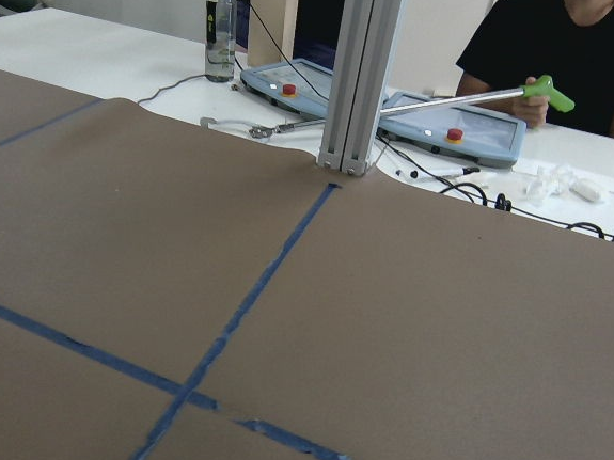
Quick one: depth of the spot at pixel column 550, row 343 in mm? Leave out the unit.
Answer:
442
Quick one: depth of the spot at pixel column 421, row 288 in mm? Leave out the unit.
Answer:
480
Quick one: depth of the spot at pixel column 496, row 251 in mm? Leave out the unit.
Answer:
549
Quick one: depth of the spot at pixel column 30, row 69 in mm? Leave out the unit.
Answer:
1086
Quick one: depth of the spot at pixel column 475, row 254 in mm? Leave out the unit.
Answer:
539
